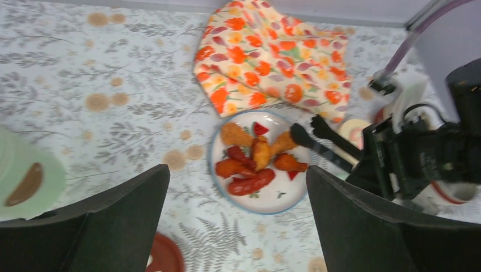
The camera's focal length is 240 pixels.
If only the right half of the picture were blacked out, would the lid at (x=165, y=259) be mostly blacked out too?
no

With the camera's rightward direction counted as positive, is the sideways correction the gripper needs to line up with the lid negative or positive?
negative

